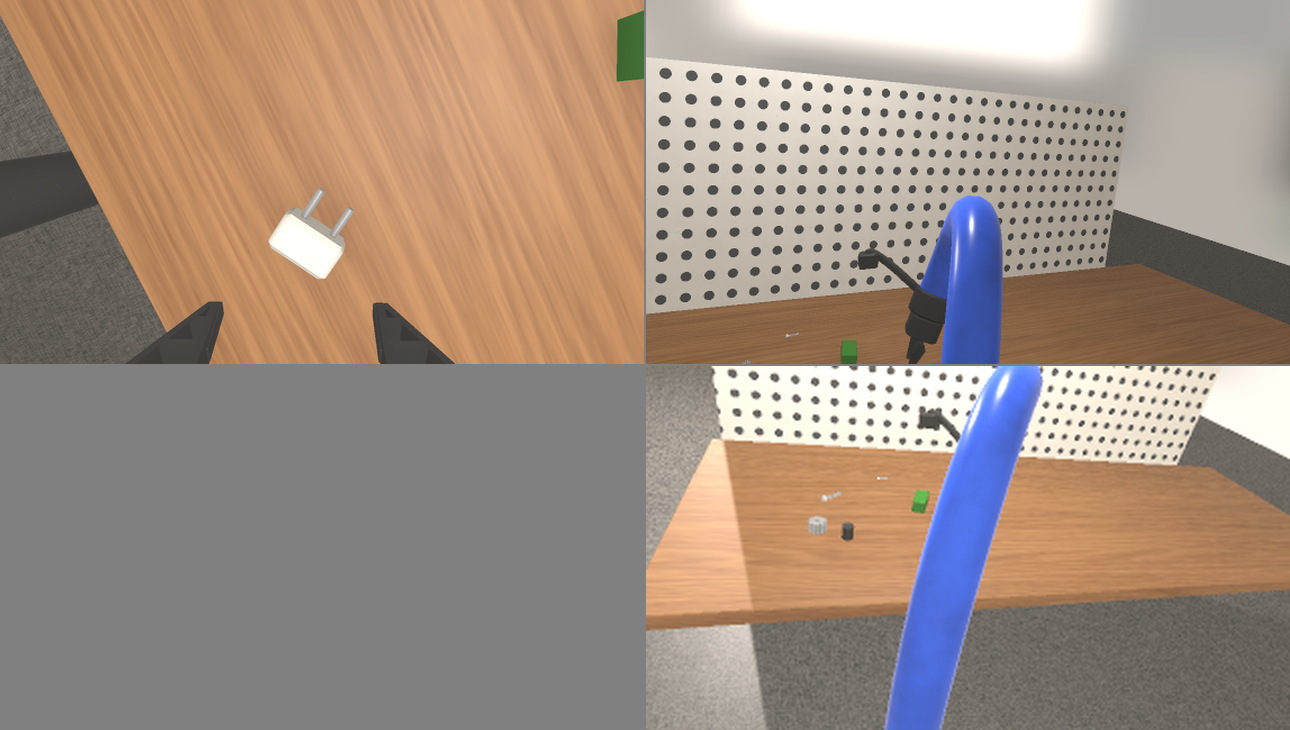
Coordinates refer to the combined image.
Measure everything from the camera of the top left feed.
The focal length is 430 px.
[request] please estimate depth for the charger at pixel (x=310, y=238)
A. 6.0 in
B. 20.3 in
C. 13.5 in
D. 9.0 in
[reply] D.
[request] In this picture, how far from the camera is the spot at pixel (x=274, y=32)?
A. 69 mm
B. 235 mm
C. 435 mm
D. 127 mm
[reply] B.
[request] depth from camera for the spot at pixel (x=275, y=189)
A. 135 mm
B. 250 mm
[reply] B.
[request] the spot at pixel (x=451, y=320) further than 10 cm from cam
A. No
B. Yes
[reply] B.
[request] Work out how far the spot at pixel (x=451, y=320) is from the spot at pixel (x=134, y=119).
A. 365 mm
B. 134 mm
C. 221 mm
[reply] C.
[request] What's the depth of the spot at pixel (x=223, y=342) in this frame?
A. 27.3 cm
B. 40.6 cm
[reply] A.
